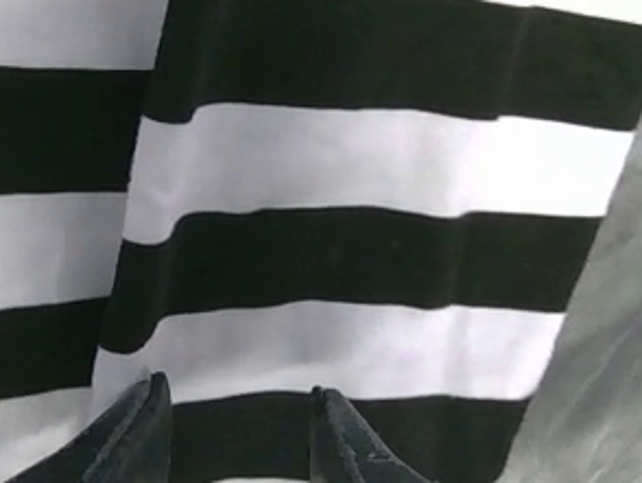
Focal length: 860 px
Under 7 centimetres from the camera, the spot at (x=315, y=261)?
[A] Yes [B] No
B

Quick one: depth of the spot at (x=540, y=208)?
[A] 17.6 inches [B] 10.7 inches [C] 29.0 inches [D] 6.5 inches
D

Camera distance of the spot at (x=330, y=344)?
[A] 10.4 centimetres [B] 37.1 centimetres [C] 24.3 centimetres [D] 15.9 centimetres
D

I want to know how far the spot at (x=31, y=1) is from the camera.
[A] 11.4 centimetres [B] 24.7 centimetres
A

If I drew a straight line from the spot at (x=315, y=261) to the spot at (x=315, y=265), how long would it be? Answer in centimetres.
0.1 centimetres

